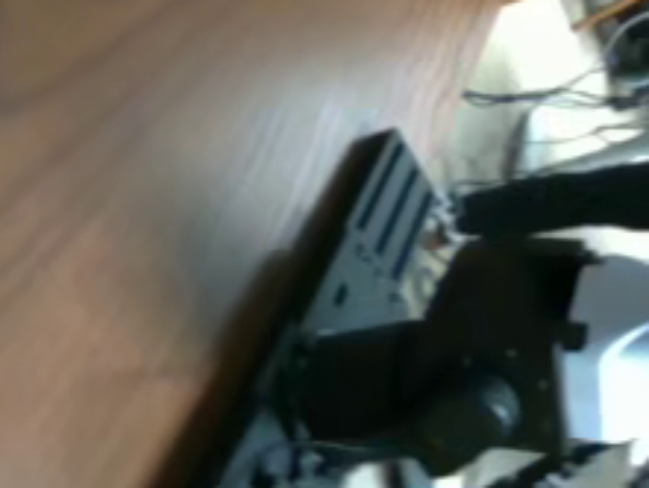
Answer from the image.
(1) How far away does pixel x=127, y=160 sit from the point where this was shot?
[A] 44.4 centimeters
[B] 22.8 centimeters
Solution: A
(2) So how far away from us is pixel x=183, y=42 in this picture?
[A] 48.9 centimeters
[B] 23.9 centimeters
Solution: A
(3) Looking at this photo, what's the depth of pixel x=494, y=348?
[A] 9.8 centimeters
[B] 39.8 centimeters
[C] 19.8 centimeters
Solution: B
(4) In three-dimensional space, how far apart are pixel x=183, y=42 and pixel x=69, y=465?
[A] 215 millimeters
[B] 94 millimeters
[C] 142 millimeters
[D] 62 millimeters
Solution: A
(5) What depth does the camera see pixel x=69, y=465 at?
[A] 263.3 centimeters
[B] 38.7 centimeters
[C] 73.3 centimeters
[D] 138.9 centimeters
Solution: B
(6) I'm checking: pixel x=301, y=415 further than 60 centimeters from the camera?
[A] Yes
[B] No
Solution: B
